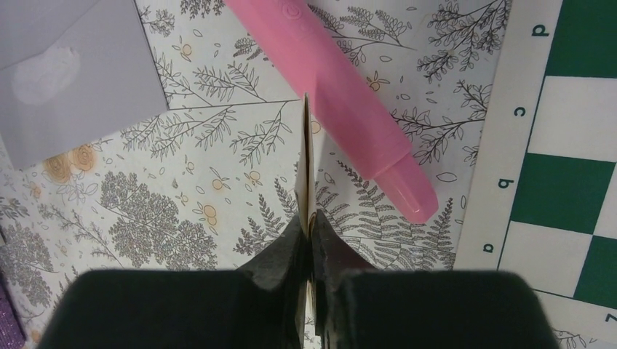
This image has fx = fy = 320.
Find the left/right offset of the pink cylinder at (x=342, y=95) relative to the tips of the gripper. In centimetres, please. It's 1.6 cm right.
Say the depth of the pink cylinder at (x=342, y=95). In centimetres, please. 15.7 cm or so.
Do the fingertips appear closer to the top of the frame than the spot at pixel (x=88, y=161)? No.
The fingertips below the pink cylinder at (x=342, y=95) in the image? Yes.
